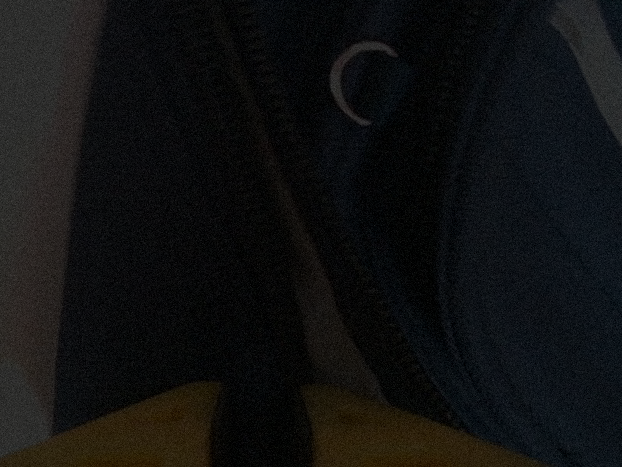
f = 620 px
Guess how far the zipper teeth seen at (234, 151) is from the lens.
About 3.6 inches
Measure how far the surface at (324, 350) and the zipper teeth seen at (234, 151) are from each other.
About 1.4 inches
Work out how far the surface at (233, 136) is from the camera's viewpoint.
About 3.6 inches
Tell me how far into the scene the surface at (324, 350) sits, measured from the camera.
About 4.0 inches
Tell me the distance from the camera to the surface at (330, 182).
About 4.3 inches
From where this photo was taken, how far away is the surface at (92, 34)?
About 4.1 inches
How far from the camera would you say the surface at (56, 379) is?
About 4.0 inches
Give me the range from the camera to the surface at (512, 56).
About 4.3 inches
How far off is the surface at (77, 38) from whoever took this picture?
About 4.1 inches
